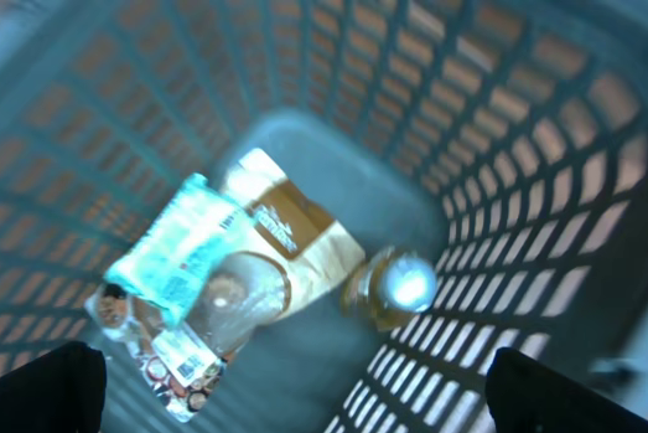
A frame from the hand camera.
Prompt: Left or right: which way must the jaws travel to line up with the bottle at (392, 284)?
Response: right

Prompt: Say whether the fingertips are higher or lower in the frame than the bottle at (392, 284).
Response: lower

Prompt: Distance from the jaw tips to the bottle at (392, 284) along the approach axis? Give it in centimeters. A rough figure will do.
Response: 12

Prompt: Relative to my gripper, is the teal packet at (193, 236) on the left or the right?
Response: left

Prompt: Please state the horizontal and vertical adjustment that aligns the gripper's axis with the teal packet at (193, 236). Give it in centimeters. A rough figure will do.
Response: left 8, down 9

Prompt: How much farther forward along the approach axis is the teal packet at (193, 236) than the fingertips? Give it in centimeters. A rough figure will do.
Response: 24

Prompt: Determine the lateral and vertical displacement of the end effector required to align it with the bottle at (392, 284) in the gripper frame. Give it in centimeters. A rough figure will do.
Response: right 6, down 6

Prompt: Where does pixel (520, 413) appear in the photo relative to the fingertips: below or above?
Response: below

